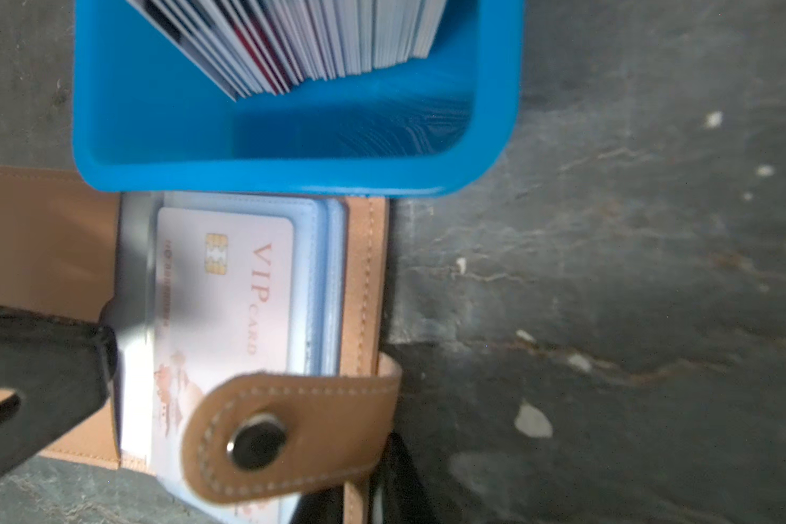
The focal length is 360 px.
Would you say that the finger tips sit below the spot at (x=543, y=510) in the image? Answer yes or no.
no

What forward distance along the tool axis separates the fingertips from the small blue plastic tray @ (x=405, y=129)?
3.3 cm

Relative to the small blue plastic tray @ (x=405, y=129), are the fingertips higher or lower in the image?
lower

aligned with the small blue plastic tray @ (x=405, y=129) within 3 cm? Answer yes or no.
no

